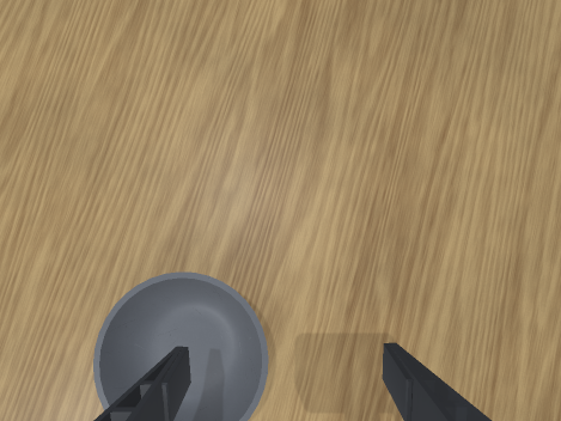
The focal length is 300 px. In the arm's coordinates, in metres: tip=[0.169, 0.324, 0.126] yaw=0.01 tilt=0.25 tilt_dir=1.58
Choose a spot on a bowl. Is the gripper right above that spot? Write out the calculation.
Bowl: at (213, 354)
Spot straight below the gripper: (285, 336)
Gap right in the picture ≈ -0.039 m
Gap up in the picture ≈ -0.008 m
Picture right, in the arm's axes = (cos(yaw), sin(yaw)) = (cos(0.01), sin(0.01)) = (1.000, 0.010)
Picture up, in the arm's axes = (-sin(yaw), cos(yaw)) = (-0.010, 1.000)
Move = gap right * picture right + gap up * picture up = -0.039 * (1.000, 0.010) + (-0.008) * (-0.010, 1.000) = (-0.039, -0.008) m
New position = tip + move = (0.169, 0.324) + (-0.039, -0.008) = (0.130, 0.316) m
Distance to move = sqrt((-0.039)^2 + (-0.008)^2) = 0.040 m
Lined up (within 0.02 m)? 0.040 >= 0.02, so no
